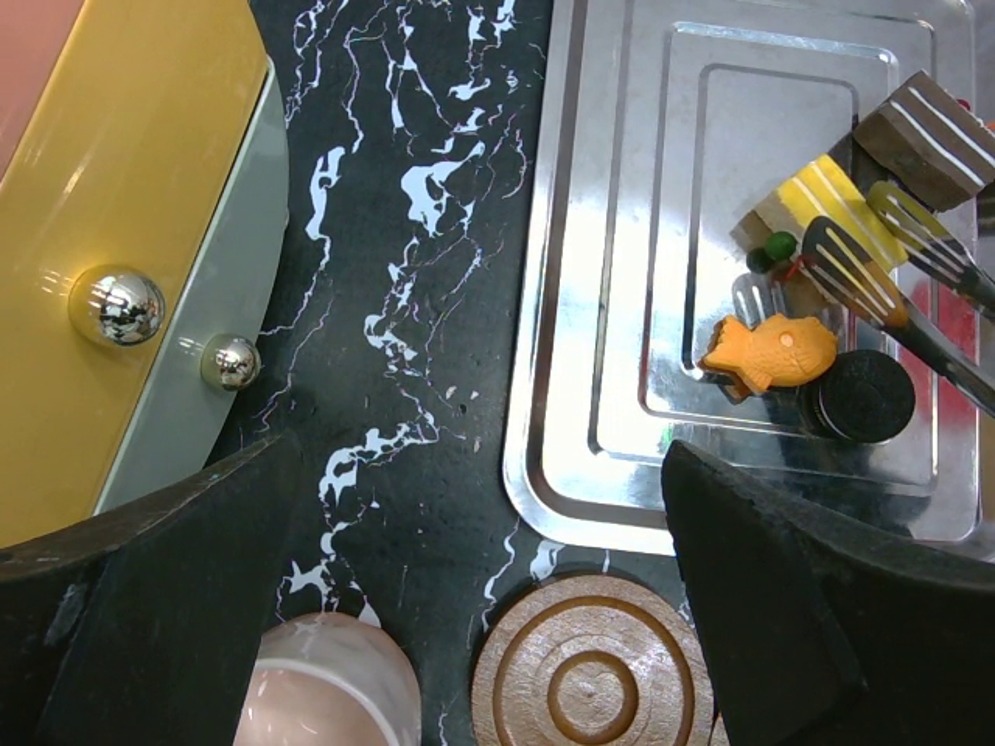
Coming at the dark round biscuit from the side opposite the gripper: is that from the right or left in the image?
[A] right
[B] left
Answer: A
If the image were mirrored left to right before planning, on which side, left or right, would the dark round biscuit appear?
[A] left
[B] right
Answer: A
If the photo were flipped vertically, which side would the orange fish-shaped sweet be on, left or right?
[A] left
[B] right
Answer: B
